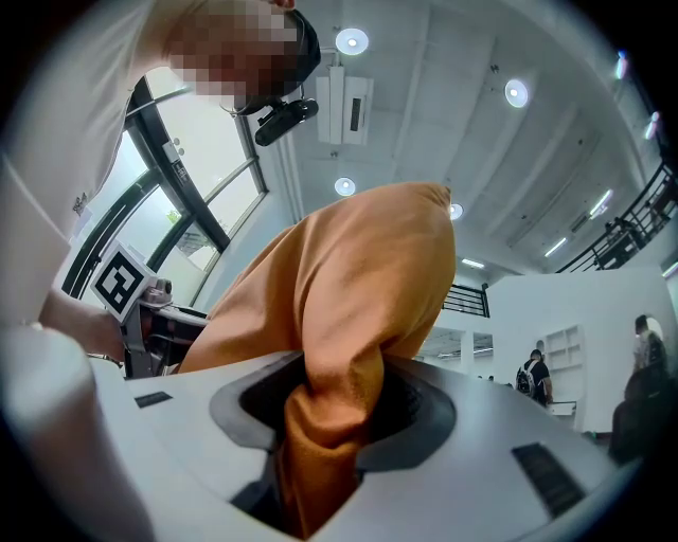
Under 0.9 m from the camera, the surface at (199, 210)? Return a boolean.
False

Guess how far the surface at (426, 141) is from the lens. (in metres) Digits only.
3.05

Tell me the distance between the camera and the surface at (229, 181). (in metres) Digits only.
2.34

